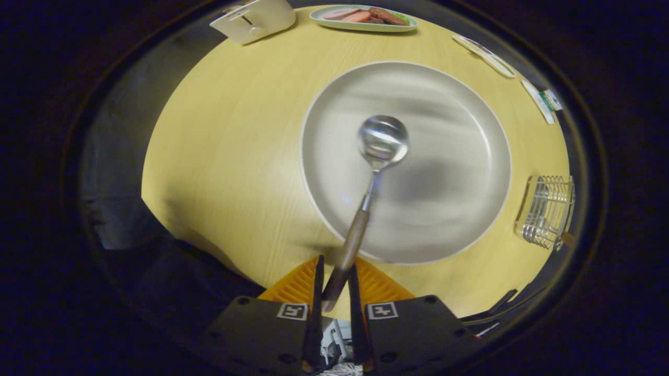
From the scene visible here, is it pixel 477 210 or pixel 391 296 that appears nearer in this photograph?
pixel 391 296

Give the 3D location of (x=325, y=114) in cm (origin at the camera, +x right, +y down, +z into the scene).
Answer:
(-1.1, -8.4, 13.9)

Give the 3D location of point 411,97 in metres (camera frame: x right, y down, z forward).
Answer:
(0.075, -0.115, 0.138)

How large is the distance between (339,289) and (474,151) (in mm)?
202

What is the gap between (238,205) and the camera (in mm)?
172

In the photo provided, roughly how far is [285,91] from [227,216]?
184mm

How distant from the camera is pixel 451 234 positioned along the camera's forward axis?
133 millimetres

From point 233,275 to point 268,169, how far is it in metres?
0.169

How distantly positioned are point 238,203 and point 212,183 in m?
0.054

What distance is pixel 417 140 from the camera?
0.472 feet

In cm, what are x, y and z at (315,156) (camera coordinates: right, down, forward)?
(-1.9, -3.8, 14.4)

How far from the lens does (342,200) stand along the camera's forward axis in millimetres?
151

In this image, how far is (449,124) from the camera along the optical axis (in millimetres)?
136

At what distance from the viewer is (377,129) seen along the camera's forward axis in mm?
136

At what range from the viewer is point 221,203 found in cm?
17.4

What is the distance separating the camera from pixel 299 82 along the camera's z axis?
0.514ft

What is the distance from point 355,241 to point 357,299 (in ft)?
0.176

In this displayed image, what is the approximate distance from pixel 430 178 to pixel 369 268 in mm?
108

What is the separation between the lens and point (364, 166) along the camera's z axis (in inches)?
5.94

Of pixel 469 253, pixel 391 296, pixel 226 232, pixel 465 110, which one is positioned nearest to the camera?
pixel 391 296

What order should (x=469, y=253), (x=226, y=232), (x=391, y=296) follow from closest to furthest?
(x=391, y=296)
(x=469, y=253)
(x=226, y=232)

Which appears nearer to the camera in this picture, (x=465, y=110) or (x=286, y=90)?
(x=465, y=110)
